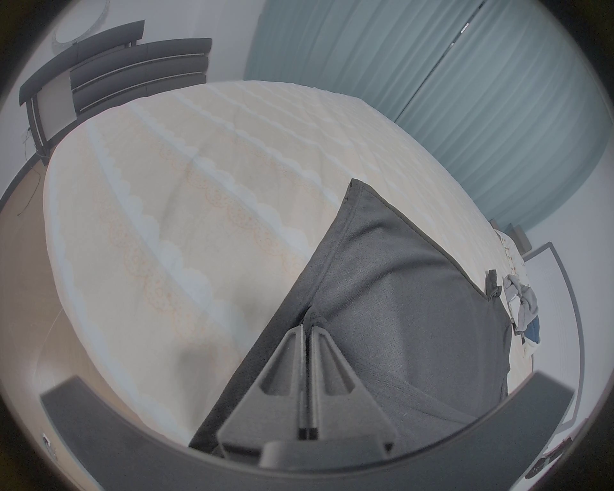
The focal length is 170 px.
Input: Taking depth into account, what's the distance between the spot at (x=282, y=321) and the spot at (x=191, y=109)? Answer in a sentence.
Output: The actual distance between the spot at (x=282, y=321) and the spot at (x=191, y=109) is close to 31.3 cm.
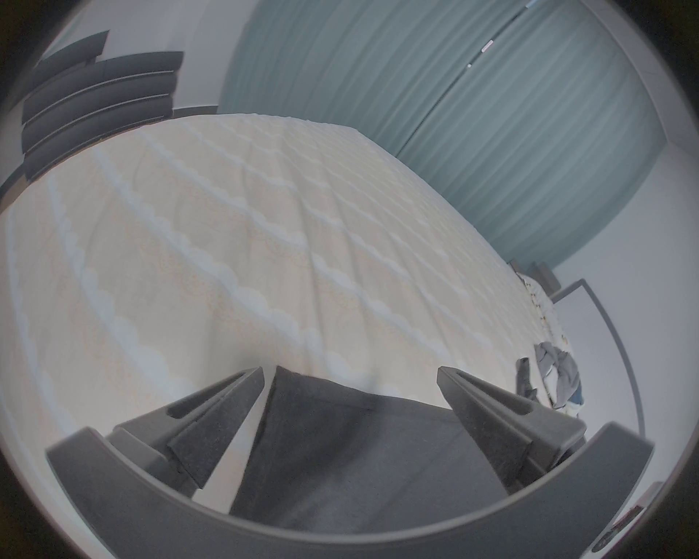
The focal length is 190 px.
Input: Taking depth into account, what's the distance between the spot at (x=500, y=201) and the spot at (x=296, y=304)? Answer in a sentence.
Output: The actual distance between the spot at (x=500, y=201) and the spot at (x=296, y=304) is close to 161.5 cm.
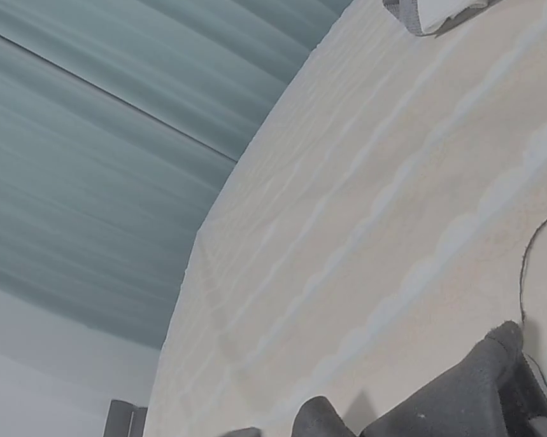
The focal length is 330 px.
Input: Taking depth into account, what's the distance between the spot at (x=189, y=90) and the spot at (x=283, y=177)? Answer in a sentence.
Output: The actual distance between the spot at (x=189, y=90) and the spot at (x=283, y=177) is close to 118.6 cm.
